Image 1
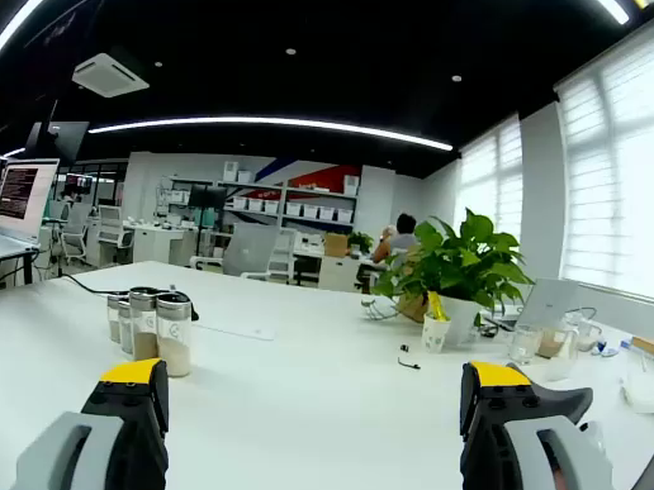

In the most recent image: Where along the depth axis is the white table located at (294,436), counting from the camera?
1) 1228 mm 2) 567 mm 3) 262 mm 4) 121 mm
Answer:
3
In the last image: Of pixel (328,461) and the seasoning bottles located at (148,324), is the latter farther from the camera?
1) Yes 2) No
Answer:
1
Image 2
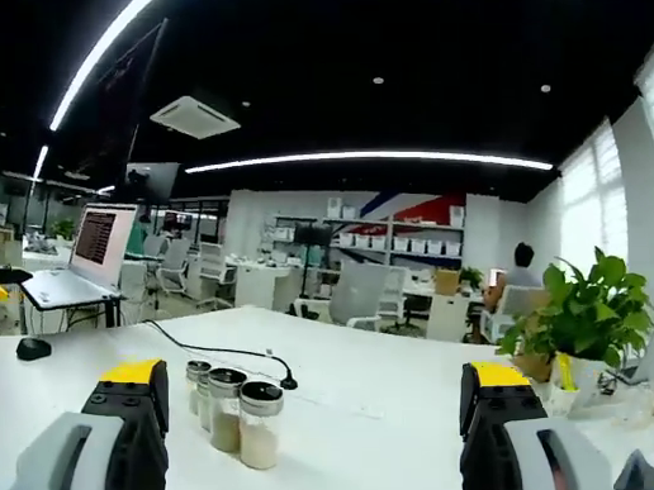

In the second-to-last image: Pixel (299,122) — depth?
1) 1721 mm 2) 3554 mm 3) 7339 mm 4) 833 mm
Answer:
2
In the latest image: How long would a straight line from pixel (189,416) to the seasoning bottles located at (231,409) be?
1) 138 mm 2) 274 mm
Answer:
1
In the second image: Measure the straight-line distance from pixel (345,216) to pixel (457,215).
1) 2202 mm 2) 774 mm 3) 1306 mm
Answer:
1
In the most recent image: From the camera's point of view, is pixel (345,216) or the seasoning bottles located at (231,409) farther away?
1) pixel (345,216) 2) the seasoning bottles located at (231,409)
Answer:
1
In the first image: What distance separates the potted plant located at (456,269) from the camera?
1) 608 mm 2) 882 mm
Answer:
1
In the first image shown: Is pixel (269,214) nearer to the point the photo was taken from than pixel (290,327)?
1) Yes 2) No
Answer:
2
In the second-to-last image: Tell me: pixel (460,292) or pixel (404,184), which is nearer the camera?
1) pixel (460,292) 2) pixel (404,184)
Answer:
1
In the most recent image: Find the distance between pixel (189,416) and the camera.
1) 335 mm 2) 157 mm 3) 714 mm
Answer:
1
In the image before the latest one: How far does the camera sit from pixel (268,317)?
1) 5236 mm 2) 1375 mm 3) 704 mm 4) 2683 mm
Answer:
3
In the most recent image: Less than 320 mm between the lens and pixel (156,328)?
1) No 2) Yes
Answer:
1
